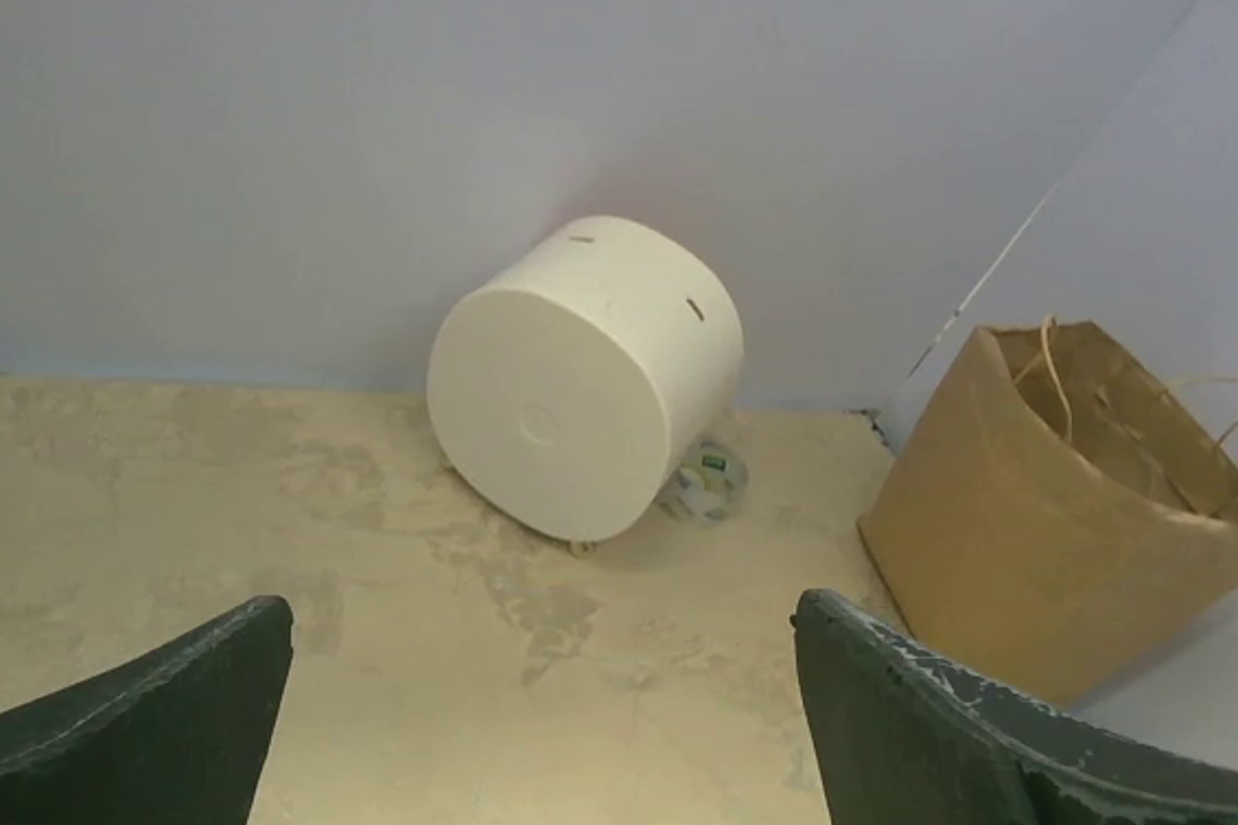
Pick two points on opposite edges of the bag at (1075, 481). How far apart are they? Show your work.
Real size ≈ 31.1 cm
Edges: (904, 615), (1177, 403)
Size in the image = sqrt((1177 - 904)^2 + (615 - 403)^2) = 346 px
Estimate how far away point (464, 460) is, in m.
0.780
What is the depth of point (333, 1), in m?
0.607
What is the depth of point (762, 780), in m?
0.704
